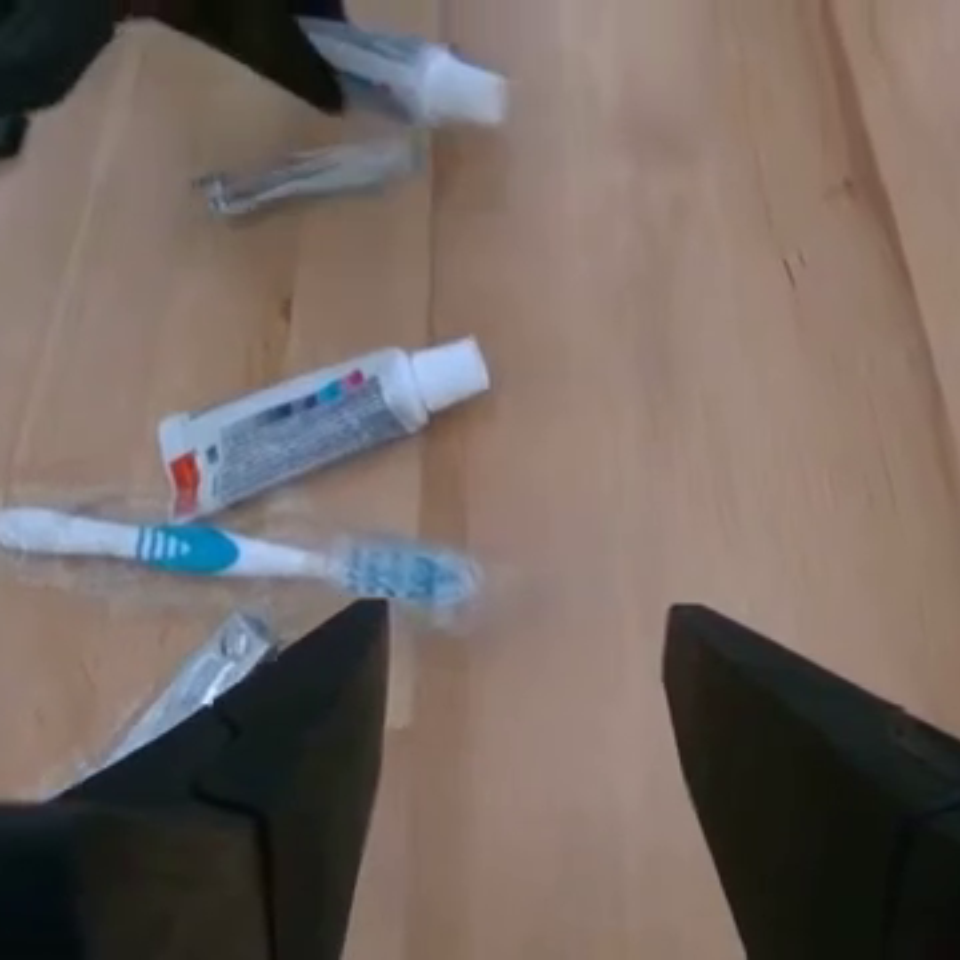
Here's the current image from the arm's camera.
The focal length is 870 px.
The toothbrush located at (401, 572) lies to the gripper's left.
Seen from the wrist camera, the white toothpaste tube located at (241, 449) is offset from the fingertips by 7 centimetres left.
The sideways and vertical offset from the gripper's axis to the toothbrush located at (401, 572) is 3 centimetres left and 4 centimetres down.
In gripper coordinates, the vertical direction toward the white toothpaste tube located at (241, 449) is down.
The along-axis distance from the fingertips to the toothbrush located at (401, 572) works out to 10 centimetres.
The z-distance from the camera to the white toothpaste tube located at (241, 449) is 25 centimetres.
